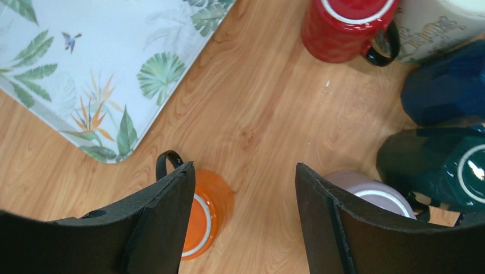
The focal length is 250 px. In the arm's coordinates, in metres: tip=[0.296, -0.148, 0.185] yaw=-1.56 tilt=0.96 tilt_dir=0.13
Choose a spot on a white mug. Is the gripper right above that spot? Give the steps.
White mug: at (438, 24)
Where the gripper would land: (265, 160)
Offset right in the image: about 0.161 m
Offset up in the image: about 0.128 m
Image right, in the arm's axes = (cos(yaw), sin(yaw)) = (cos(-1.56), sin(-1.56)) = (0.011, -1.000)
Image up, in the arm's axes = (-sin(yaw), cos(yaw)) = (1.000, 0.011)
Move = offset right * image right + offset up * image up = 0.161 * (0.011, -1.000) + 0.128 * (1.000, 0.011) = (0.130, -0.160) m
New position = tip + move = (0.296, -0.148) + (0.130, -0.160) = (0.426, -0.308) m
Distance to move = sqrt(0.130^2 + (-0.160)^2) = 0.206 m
Lined up (within 0.02 m)? 0.206 >= 0.02, so no
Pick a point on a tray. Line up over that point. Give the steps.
Tray: at (98, 56)
Where the gripper would land: (265, 160)
Offset right in the image: about -0.233 m
Offset up in the image: about 0.142 m
Image right, in the arm's axes = (cos(yaw), sin(yaw)) = (cos(-1.56), sin(-1.56)) = (0.011, -1.000)
Image up, in the arm's axes = (-sin(yaw), cos(yaw)) = (1.000, 0.011)
Move = offset right * image right + offset up * image up = -0.233 * (0.011, -1.000) + 0.142 * (1.000, 0.011) = (0.139, 0.235) m
New position = tip + move = (0.296, -0.148) + (0.139, 0.235) = (0.435, 0.087) m
Distance to move = sqrt(0.139^2 + 0.235^2) = 0.273 m
Lined up already (within 0.02 m)? 0.273 >= 0.02, so no
